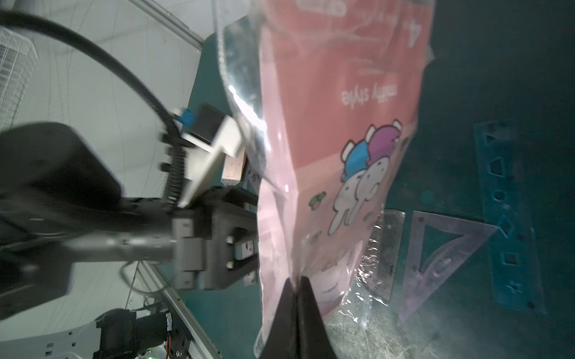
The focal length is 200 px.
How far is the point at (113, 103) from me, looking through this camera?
581 mm from the camera.
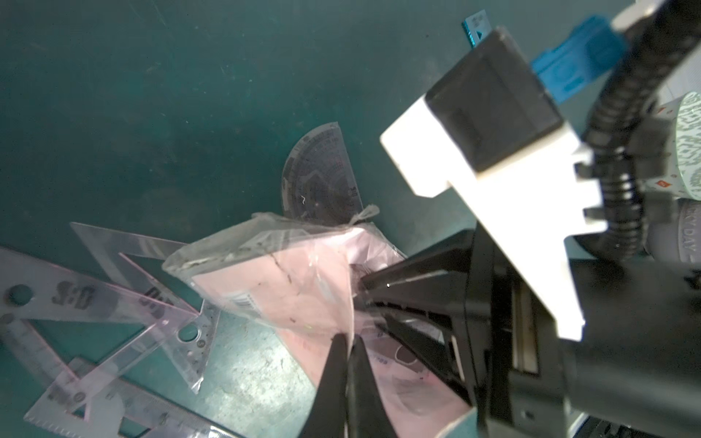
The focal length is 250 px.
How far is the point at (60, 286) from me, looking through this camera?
122 mm from the camera.
